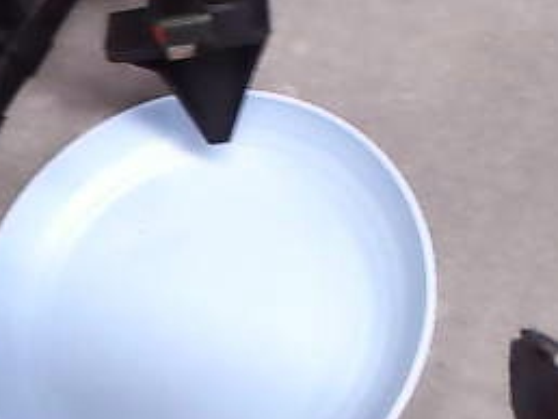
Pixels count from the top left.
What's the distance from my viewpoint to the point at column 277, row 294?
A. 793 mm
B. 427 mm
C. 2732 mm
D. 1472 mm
B
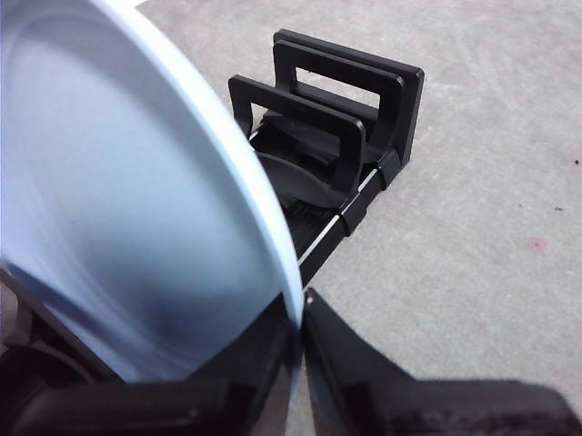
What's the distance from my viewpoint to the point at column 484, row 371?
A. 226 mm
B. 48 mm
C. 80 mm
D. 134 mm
A
